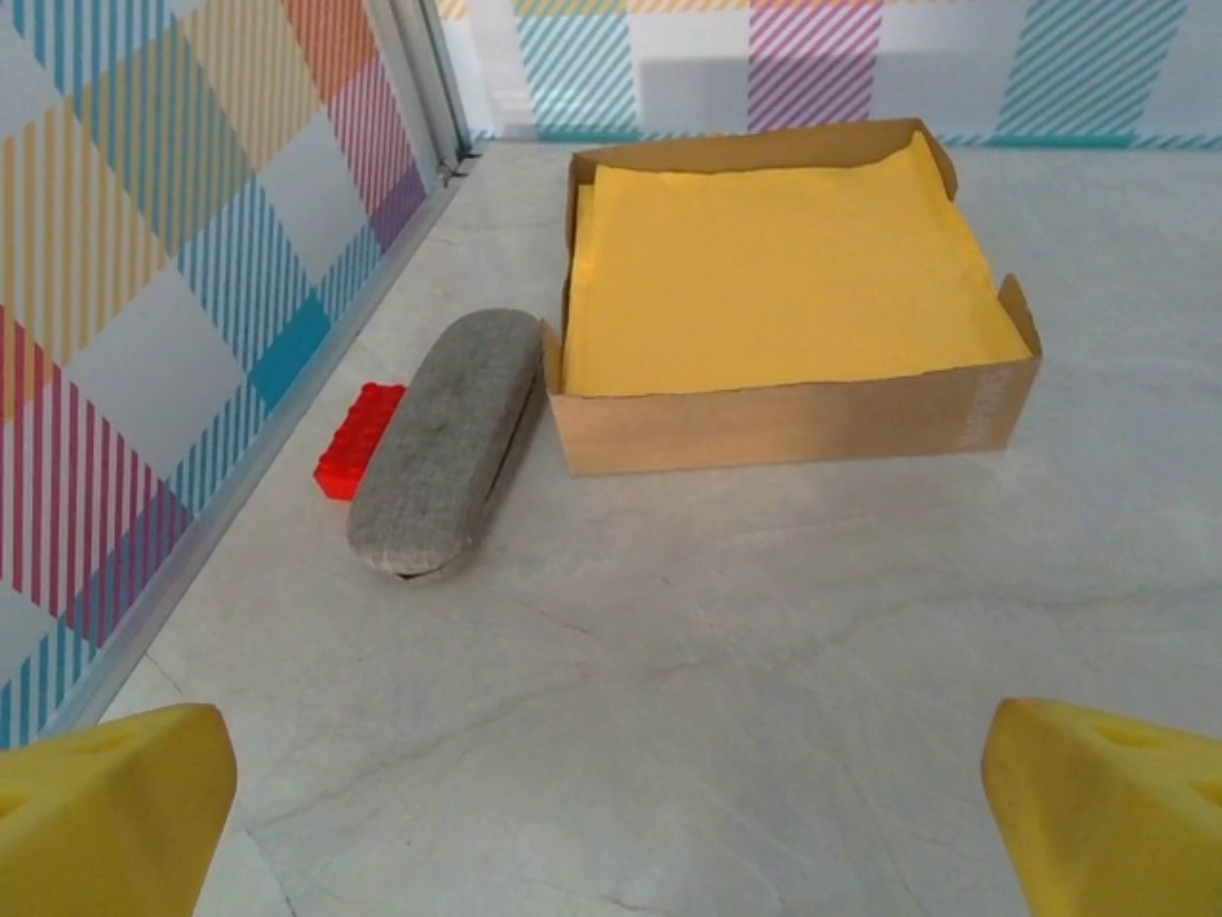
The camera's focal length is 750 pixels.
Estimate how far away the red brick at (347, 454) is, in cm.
39.6
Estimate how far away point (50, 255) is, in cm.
34.1
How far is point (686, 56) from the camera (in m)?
0.55
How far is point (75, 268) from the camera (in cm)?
35.3
